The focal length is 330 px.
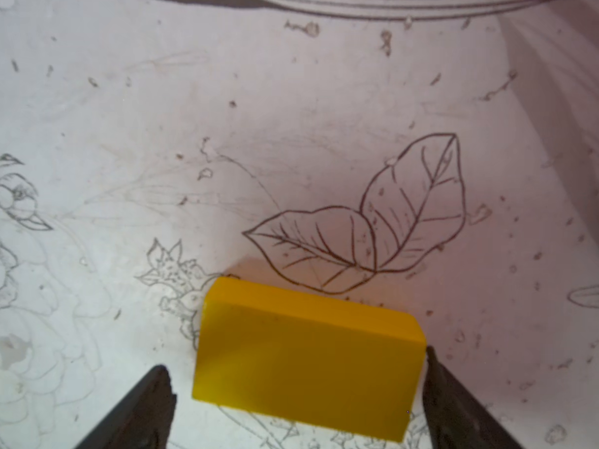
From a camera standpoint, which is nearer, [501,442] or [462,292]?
[501,442]

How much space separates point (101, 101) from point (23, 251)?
0.054m

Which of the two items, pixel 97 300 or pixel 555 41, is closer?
pixel 555 41

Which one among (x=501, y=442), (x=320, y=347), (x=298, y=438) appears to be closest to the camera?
(x=501, y=442)

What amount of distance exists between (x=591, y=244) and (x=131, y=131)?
13.8cm

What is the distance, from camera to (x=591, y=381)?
0.349 feet

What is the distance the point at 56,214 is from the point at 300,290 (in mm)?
80

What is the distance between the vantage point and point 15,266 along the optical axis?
109 mm

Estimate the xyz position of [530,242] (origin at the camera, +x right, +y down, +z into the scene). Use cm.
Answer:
(6.7, 0.5, 9.8)

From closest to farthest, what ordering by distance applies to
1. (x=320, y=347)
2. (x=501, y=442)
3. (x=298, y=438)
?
(x=501, y=442) < (x=320, y=347) < (x=298, y=438)

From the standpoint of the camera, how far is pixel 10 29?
0.092 metres

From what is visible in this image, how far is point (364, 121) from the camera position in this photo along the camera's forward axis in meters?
0.093

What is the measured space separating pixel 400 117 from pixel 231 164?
5.1 cm

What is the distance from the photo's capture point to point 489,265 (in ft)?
0.329

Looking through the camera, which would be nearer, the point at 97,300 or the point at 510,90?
the point at 510,90

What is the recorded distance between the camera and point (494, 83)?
8.9 cm

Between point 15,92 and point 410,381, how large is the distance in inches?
5.44

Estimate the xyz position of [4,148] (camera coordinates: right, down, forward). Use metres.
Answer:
(-0.092, -0.022, 0.100)

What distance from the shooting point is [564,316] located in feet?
0.336

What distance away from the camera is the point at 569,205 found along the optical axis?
0.312 feet

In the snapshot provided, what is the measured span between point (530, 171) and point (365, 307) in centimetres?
5.9

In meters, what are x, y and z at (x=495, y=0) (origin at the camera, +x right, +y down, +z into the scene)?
(0.052, -0.056, 0.084)

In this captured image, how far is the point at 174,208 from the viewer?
10.2 cm
